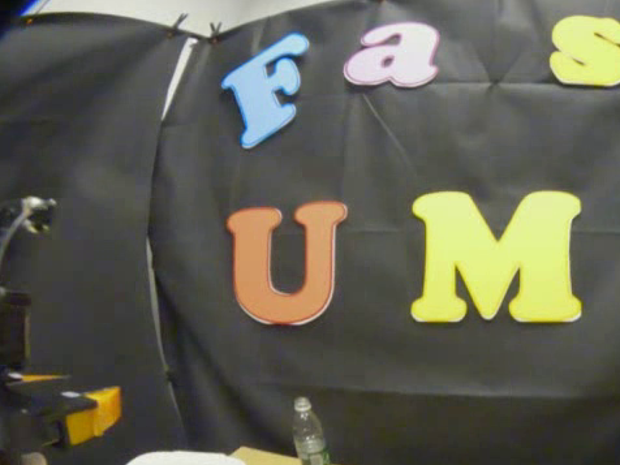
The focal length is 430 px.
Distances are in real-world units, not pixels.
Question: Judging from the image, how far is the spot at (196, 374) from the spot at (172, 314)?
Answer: Roughly 17.4 cm

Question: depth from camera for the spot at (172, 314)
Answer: Roughly 102.9 cm

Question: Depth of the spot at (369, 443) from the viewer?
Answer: Roughly 82.6 cm

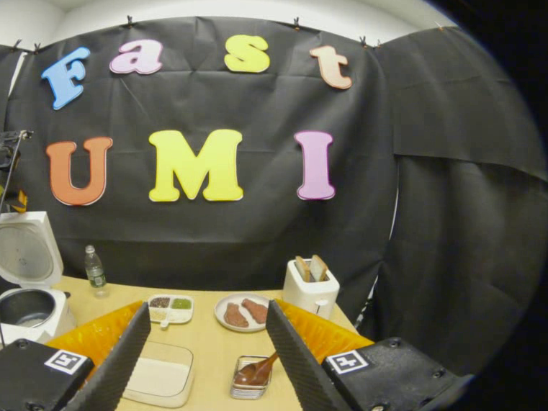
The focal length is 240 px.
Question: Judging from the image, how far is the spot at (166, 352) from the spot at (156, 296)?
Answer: Roughly 28.4 cm

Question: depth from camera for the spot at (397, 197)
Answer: Roughly 103.1 cm

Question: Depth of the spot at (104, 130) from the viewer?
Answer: Roughly 65.5 cm

